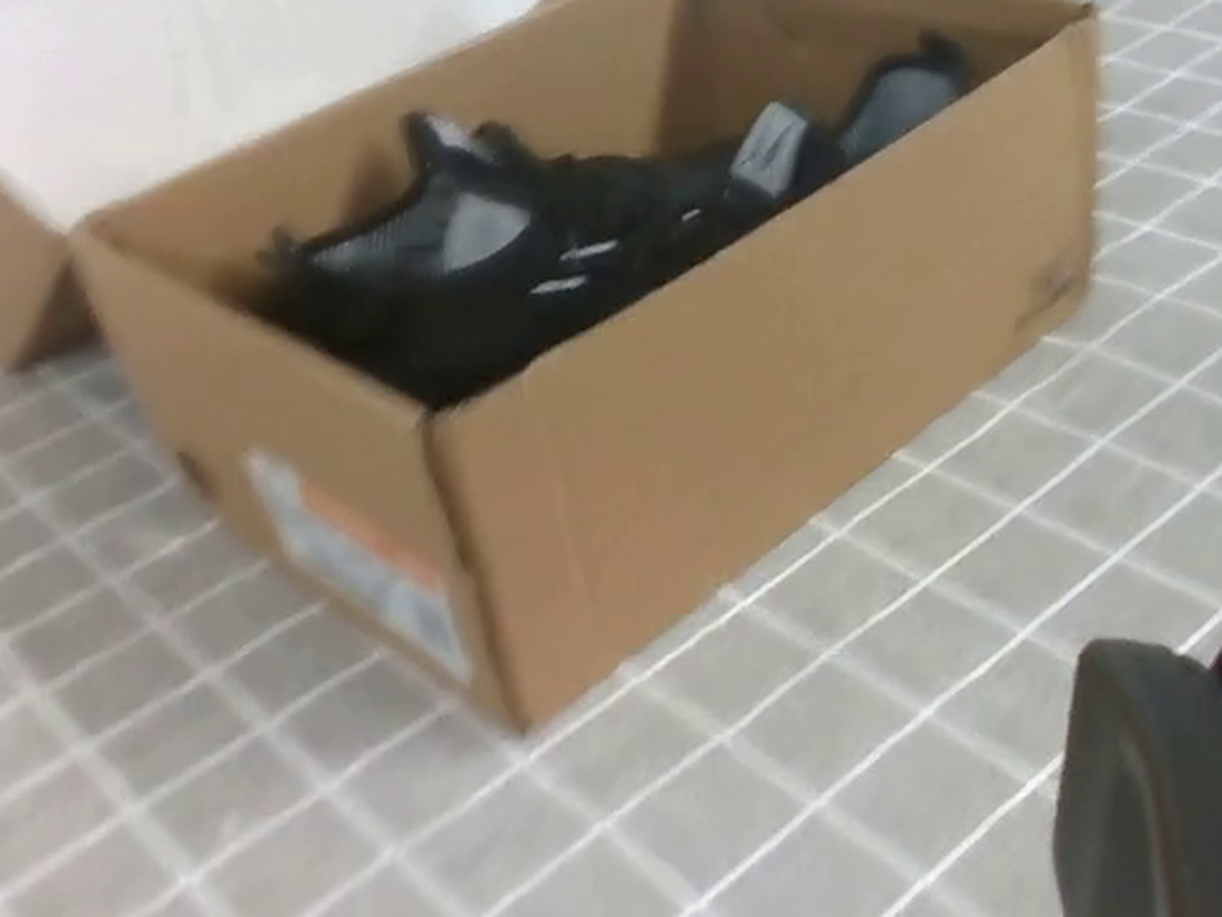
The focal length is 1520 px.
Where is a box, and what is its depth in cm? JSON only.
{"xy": [518, 536], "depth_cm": 44.1}
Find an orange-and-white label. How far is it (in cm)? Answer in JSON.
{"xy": [326, 536], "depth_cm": 50.2}
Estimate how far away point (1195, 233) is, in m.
0.654
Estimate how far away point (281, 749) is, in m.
0.485
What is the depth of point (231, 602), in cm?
55.0
